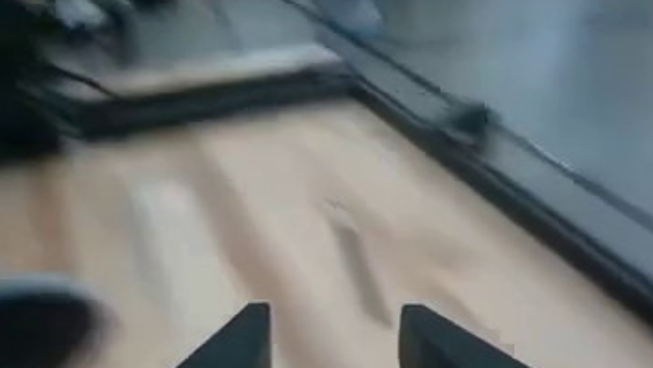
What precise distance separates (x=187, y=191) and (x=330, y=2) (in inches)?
122.37

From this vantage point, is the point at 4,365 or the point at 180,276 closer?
the point at 4,365

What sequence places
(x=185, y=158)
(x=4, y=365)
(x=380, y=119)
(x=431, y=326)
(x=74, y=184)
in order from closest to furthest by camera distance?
(x=431, y=326), (x=4, y=365), (x=74, y=184), (x=185, y=158), (x=380, y=119)

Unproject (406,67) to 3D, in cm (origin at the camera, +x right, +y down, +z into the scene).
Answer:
(40.3, -60.2, 321.4)

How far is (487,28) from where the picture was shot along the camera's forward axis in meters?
3.75

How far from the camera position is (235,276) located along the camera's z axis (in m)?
0.41

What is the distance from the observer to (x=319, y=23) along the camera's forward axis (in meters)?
3.61

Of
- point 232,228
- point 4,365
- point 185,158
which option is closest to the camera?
point 4,365

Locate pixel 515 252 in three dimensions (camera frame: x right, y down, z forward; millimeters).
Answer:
(137, 51, 450)

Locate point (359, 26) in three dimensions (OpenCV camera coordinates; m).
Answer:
(0.175, -0.875, 3.447)

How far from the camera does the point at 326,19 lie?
137.84 inches

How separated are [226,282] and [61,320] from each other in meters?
0.20

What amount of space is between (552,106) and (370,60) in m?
0.97

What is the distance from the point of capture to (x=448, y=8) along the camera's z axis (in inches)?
161.85

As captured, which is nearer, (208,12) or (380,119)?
(380,119)

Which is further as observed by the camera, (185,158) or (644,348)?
(185,158)

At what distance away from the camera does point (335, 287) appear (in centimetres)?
40.7

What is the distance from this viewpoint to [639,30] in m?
3.75

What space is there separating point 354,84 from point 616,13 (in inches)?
152.95

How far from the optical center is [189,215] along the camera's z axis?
0.47 metres

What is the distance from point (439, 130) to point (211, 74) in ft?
0.94

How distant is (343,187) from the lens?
52.0 cm

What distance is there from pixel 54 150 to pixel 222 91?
19.0 centimetres
